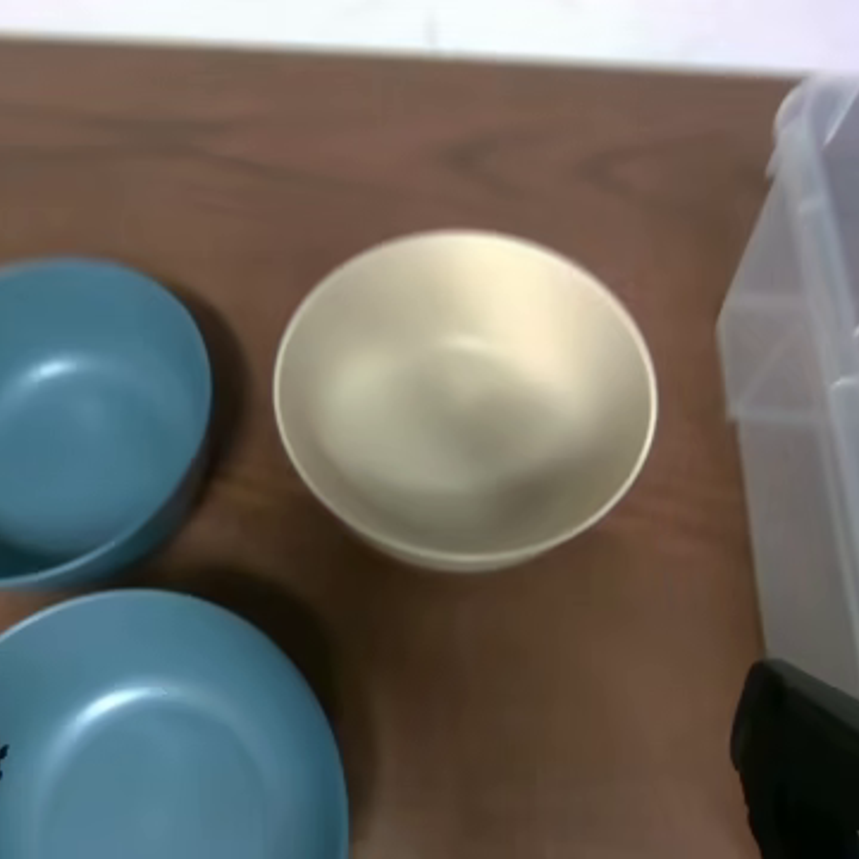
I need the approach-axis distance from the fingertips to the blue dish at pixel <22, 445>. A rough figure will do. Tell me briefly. 30 cm ahead.
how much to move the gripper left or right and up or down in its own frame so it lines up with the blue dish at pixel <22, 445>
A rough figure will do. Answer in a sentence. It's 18 cm to the left and 12 cm down in the gripper's frame.
